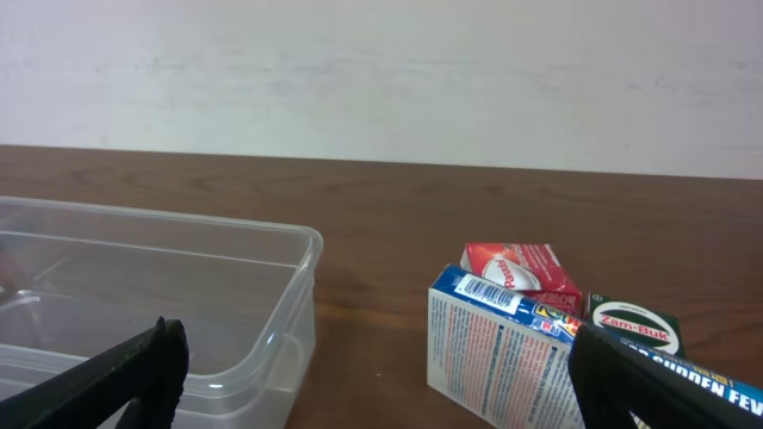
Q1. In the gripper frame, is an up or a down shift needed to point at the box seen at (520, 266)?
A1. down

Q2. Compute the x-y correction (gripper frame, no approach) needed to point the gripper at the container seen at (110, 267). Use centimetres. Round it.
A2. 21 cm to the left, 9 cm down

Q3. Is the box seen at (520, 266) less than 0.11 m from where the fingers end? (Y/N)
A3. N

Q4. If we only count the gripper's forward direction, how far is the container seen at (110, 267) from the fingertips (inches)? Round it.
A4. 7 in

